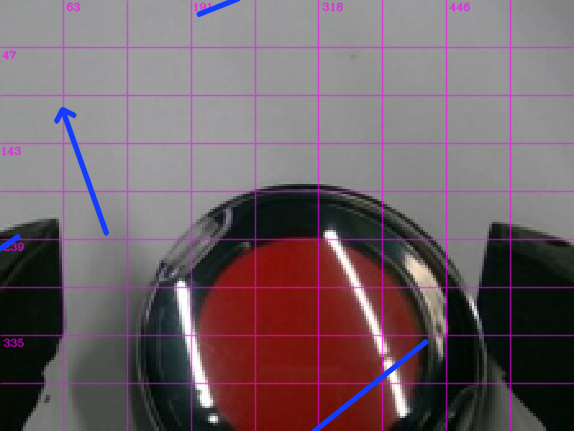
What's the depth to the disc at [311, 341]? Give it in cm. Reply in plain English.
I'd estimate 10.1 centimeters.
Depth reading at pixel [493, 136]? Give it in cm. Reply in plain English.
Approximately 12.7 centimeters.
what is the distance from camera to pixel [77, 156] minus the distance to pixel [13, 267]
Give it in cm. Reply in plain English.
Around 5.0 centimeters deeper.
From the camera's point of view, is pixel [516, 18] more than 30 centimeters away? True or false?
false
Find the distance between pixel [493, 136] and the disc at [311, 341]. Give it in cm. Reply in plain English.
roughly 6.4 centimeters
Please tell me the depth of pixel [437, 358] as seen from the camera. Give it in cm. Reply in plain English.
Pixel [437, 358] sits about 10.1 centimeters away.
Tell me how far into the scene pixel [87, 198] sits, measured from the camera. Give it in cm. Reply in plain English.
Looks like 11.6 centimeters.
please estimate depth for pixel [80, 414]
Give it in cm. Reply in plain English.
9.8 centimeters.
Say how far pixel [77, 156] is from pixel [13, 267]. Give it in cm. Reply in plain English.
It comes to 5.5 centimeters.
